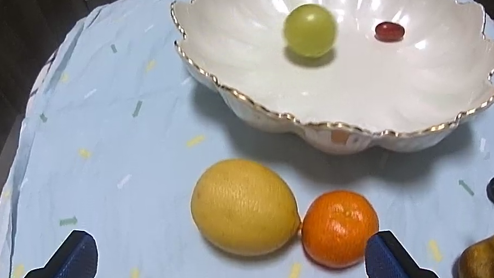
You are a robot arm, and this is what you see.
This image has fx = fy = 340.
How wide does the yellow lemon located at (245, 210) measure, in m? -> roughly 0.059 m
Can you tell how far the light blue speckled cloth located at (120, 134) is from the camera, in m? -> roughly 0.268 m
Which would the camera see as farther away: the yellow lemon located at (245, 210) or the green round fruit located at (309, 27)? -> the green round fruit
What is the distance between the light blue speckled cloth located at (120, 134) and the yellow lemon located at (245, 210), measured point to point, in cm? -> roughly 14.6 cm
